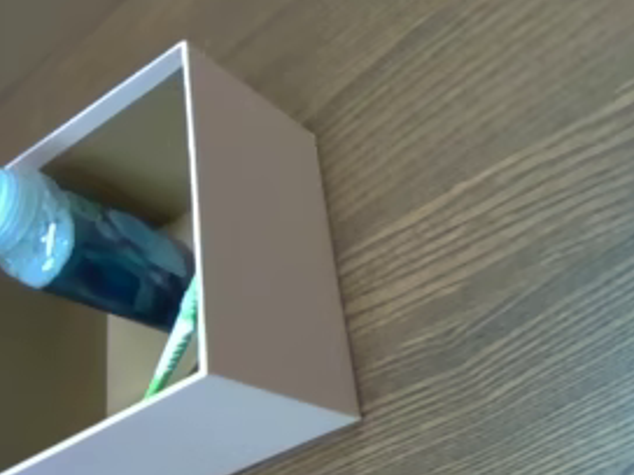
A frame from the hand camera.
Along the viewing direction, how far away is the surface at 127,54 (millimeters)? It's 662mm away.
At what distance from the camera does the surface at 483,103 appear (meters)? 0.402m or so.
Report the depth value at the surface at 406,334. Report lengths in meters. I'd estimate 0.376m.
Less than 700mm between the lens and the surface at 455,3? yes
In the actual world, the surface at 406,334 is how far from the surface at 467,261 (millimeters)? Estimated: 47mm.
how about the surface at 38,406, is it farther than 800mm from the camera no
